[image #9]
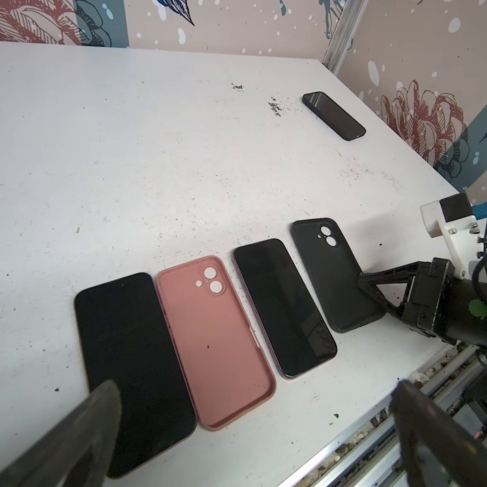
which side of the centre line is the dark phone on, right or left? left
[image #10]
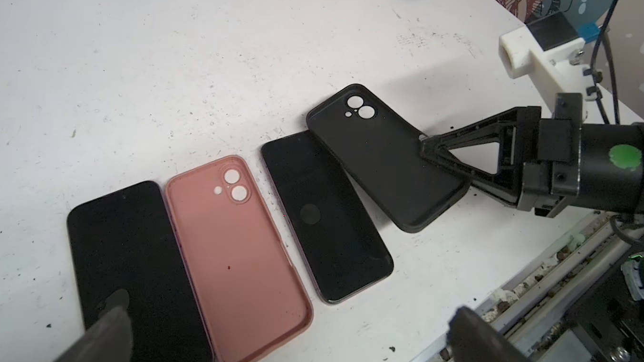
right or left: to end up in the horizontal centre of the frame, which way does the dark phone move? right
